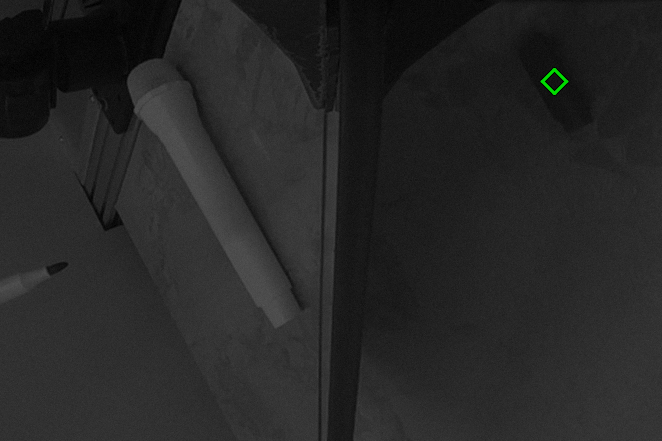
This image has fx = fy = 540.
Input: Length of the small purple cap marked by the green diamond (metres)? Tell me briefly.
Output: I'd guess 0.043 m.
